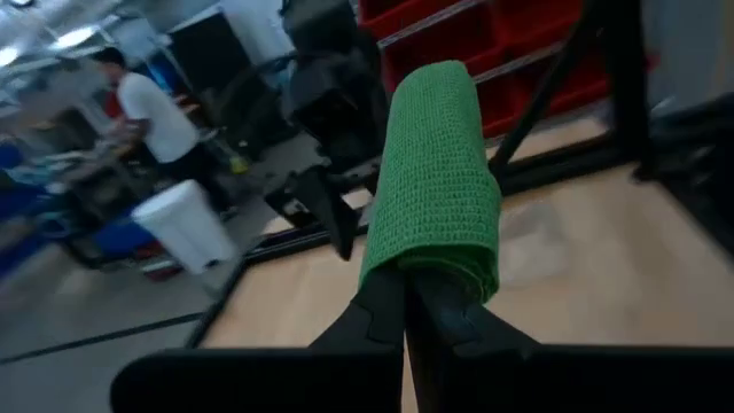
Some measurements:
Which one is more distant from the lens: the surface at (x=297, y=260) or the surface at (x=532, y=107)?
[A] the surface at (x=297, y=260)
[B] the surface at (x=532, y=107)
[A]
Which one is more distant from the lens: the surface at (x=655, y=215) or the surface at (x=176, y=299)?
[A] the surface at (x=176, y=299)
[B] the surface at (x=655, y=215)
[A]
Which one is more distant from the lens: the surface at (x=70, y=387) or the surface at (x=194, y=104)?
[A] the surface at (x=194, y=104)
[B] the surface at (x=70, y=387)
[A]
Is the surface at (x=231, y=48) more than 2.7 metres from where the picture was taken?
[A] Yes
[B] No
[A]
